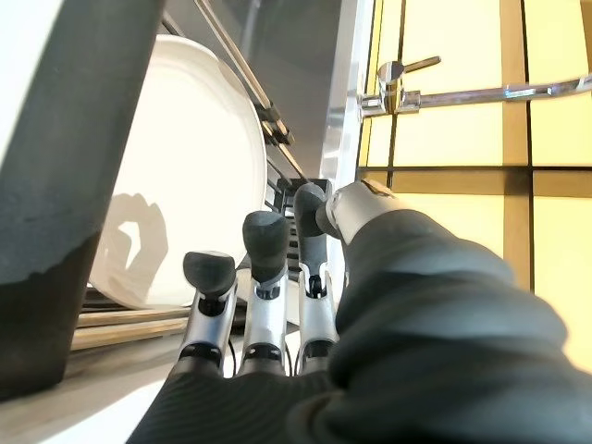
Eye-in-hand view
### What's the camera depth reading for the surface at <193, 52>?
22.2cm

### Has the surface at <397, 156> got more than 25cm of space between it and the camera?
yes

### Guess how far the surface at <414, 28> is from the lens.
60.2cm

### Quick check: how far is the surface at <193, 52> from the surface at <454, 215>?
45.5cm

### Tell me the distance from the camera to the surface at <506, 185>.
47.4cm

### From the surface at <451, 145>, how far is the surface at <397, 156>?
9.3cm

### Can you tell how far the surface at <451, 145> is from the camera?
51.3cm

